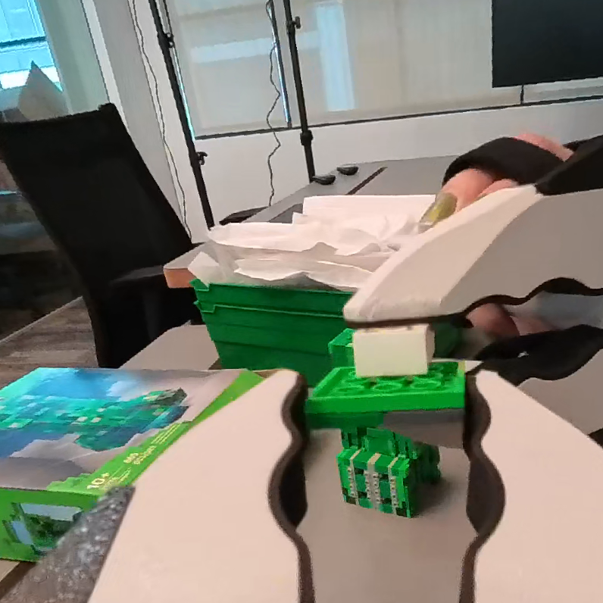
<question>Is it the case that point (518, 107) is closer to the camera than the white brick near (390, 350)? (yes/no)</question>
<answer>no</answer>
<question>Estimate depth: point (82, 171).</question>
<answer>It's 5.1 ft away.</answer>
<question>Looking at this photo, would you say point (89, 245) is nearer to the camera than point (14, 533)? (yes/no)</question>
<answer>no</answer>
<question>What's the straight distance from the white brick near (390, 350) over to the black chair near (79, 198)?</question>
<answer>Estimated: 4.8 ft.</answer>
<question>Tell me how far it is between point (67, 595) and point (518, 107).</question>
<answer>14.2 ft or so.</answer>
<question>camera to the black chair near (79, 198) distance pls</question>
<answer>Looks like 4.9 ft.</answer>
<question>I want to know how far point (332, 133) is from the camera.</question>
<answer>14.5 ft or so.</answer>
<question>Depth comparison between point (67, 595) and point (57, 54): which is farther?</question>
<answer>The farther one is point (57, 54).</answer>
